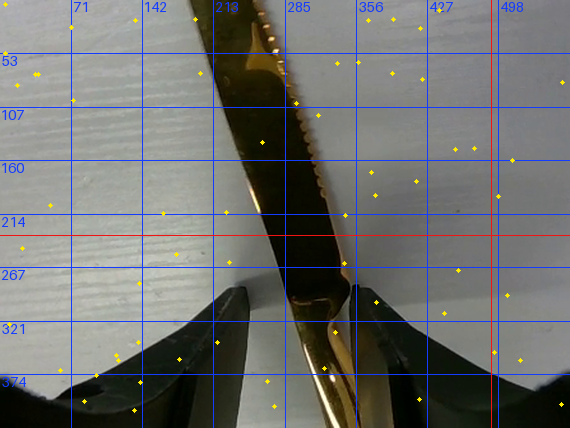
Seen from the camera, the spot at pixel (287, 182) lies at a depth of 134 millimeters.
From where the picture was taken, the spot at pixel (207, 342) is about 97 millimeters away.
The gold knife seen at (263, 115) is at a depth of 127 millimeters.
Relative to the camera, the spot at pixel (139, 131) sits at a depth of 130 millimeters.
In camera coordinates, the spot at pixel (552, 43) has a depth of 118 millimeters.
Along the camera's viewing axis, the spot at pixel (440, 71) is 122 millimeters out.
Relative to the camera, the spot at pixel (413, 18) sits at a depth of 117 millimeters.
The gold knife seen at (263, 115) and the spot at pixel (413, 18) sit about 42 millimeters from each other.
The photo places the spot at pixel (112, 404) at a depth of 63 millimeters.
